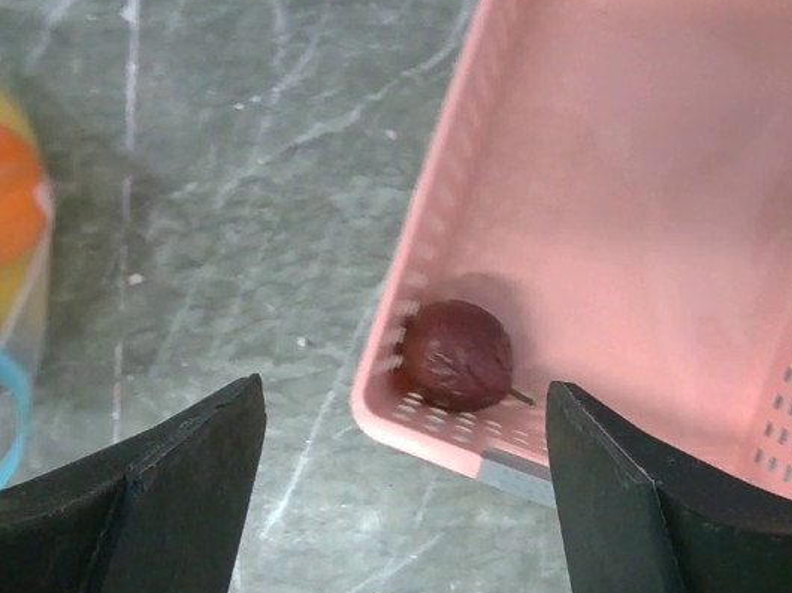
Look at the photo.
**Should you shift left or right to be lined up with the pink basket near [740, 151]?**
The answer is right.

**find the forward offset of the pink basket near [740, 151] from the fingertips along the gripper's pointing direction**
8.3in.

